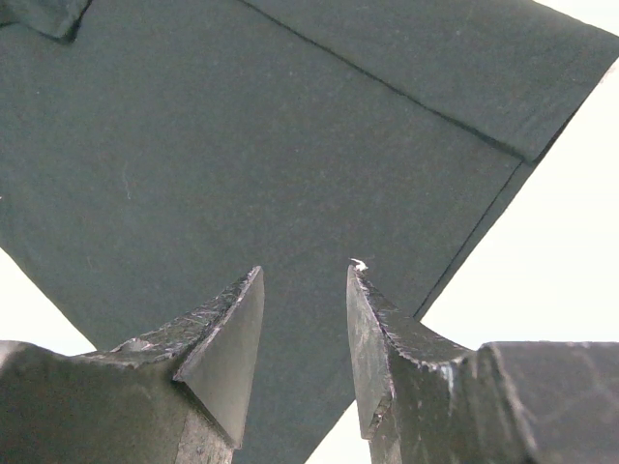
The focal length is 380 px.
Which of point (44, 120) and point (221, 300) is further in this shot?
point (44, 120)

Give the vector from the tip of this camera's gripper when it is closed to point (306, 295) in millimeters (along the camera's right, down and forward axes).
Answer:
(-3, 33, 150)

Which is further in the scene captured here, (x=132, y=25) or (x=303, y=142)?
(x=132, y=25)

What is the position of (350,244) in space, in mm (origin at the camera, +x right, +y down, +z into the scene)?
(25, 11, 292)

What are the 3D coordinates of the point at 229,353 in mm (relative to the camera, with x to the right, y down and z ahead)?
(-22, 31, 97)

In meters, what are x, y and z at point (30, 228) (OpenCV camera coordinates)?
(-0.282, -0.001, 0.370)

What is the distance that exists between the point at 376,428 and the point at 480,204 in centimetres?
23.0

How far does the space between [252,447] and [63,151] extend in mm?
321

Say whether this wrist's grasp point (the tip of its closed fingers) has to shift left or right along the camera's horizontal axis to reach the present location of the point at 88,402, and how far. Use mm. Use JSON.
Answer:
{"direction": "left", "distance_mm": 22}

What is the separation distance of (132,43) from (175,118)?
90 mm

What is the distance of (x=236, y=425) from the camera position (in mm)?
104

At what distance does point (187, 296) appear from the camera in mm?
325

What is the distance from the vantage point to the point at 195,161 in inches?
12.90

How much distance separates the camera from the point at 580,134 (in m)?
0.260

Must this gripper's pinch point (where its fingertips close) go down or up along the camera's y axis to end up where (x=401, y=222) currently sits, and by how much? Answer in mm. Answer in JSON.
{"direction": "up", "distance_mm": 24}

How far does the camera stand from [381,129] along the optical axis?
29.0 centimetres

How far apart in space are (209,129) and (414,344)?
0.295 m

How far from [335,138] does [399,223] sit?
83 millimetres

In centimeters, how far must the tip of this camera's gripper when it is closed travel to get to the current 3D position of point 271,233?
16.3

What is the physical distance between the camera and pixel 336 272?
294 millimetres

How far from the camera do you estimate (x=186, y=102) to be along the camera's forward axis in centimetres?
33.2

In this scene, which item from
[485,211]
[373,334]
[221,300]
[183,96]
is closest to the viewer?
[373,334]

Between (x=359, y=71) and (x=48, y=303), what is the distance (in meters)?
0.355

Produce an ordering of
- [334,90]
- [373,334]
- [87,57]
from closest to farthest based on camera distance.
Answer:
1. [373,334]
2. [334,90]
3. [87,57]

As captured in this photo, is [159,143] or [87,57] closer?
[159,143]

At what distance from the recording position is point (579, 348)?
0.110 feet

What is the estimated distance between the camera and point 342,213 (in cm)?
29.5
